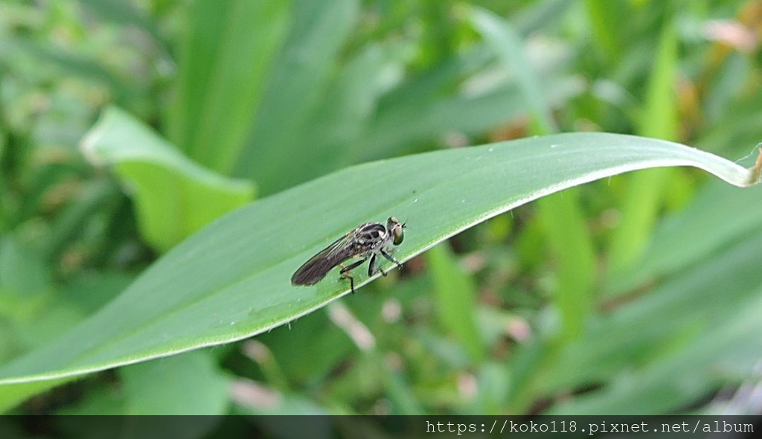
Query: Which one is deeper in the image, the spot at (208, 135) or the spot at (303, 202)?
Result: the spot at (208, 135)
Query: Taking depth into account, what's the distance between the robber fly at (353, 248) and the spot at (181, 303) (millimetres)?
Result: about 22 mm
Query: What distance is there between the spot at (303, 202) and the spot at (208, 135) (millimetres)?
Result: about 62 mm
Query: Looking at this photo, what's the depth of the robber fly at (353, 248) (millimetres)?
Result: about 91 mm
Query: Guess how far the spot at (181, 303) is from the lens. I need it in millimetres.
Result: about 78 mm
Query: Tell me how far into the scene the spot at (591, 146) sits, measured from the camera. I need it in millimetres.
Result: about 68 mm
